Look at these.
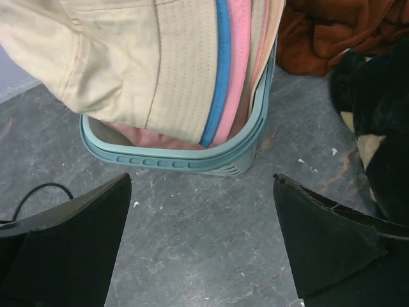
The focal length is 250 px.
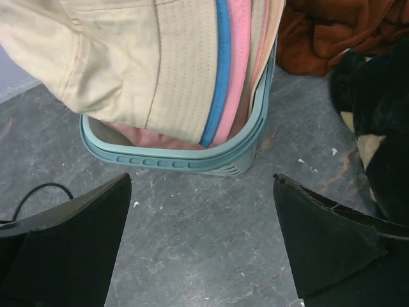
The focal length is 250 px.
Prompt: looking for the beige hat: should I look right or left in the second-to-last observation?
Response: left

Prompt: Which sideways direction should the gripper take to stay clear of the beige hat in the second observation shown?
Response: right

